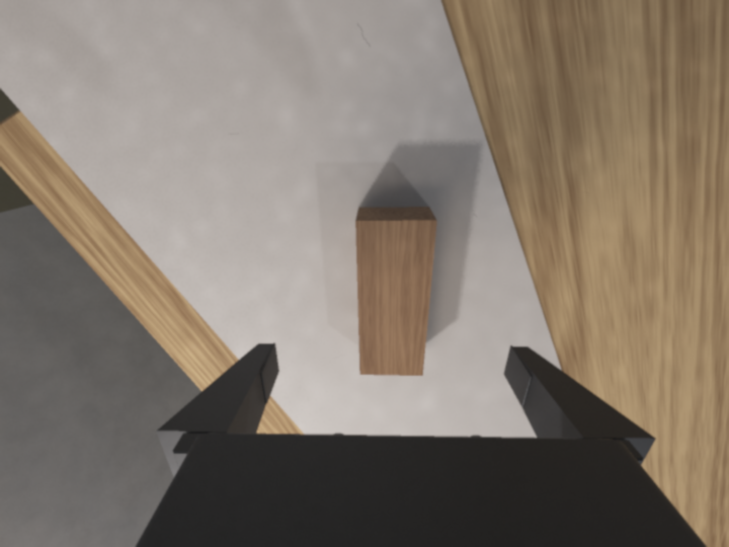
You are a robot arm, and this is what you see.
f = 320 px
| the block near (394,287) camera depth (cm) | 20.4 |
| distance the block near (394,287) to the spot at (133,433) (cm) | 56.4 |
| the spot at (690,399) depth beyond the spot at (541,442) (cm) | 20.6 |
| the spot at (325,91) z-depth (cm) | 18.3 |
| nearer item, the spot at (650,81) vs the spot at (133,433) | spot at (650,81) |
